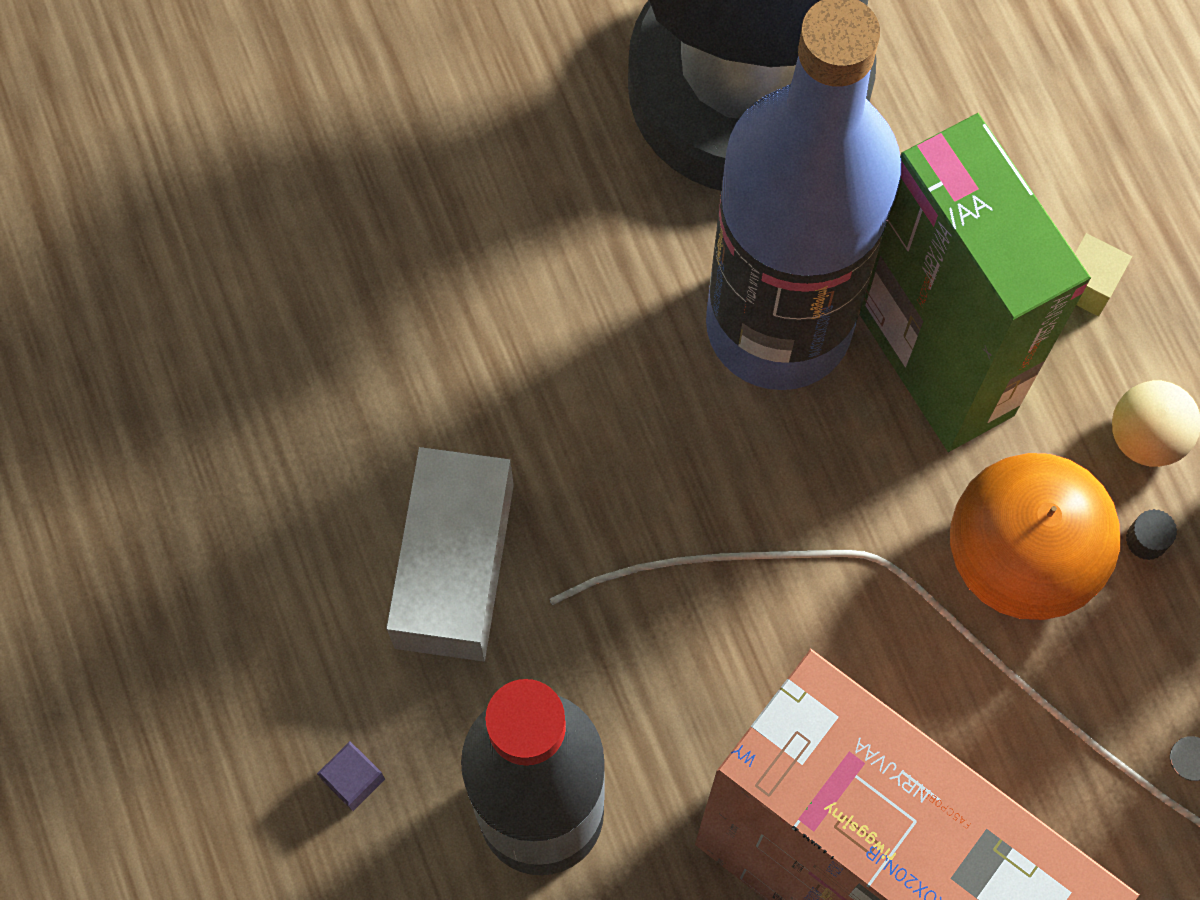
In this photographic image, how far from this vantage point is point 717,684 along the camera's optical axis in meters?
1.06

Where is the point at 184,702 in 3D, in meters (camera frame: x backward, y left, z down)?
(-1.053, 0.202, 0.123)

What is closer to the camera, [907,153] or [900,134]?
[907,153]

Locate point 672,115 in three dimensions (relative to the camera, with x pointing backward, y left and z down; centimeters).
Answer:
(-111.3, -3.7, -17.2)

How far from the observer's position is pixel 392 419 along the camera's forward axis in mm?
1098

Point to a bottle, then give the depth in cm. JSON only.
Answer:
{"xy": [803, 209], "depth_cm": 91.3}

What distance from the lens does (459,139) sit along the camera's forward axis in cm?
114.8

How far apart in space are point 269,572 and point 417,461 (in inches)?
3.82

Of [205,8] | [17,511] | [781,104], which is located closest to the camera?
[781,104]

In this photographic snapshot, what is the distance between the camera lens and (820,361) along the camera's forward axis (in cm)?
107.6

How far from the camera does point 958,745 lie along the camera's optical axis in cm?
104.6

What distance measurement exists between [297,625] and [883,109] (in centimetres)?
41.2

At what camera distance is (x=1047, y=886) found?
0.82 meters

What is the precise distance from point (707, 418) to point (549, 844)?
0.26 meters

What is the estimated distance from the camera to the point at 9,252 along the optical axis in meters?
1.13

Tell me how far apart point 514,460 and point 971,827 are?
0.35m

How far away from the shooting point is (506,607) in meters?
1.07

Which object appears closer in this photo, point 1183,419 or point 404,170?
point 1183,419
